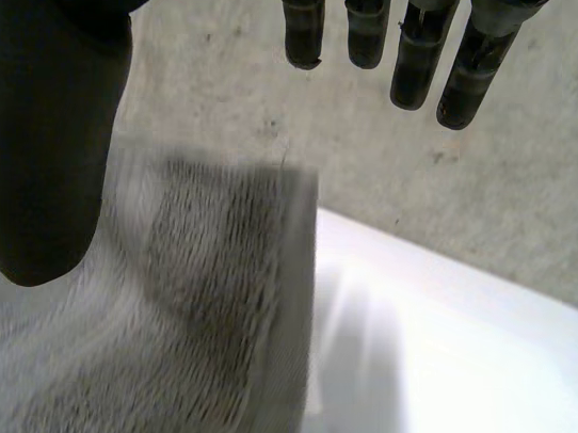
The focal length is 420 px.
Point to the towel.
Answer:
(162, 334)

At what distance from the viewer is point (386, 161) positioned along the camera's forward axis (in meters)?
0.500

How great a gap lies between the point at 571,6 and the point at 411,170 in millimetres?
224

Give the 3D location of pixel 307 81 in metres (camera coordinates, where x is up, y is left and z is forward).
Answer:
(0.161, -0.022, 0.501)

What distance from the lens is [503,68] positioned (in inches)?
17.63

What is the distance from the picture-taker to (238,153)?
541 mm

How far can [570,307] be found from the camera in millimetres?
487

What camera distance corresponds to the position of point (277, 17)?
49.2cm

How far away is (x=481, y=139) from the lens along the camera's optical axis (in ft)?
1.540

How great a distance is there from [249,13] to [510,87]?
1.014 ft

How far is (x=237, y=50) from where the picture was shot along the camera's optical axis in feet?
1.683

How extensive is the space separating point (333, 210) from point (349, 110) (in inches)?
4.86

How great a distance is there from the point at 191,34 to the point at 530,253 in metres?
0.486

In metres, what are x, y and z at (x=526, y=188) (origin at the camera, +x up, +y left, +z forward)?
(0.032, -0.266, 0.470)

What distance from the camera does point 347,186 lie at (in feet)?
1.701
